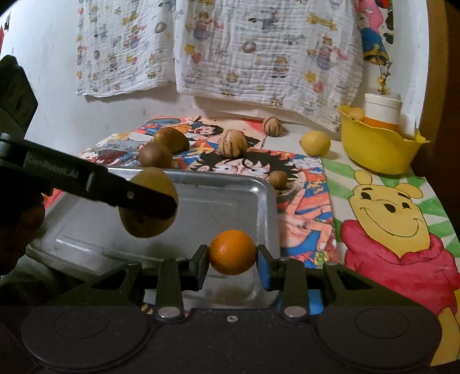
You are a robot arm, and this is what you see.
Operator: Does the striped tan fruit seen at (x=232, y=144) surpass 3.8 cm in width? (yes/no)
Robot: Yes.
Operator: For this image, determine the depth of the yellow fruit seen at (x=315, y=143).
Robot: 39.7 cm.
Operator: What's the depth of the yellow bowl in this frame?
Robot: 32.2 cm.
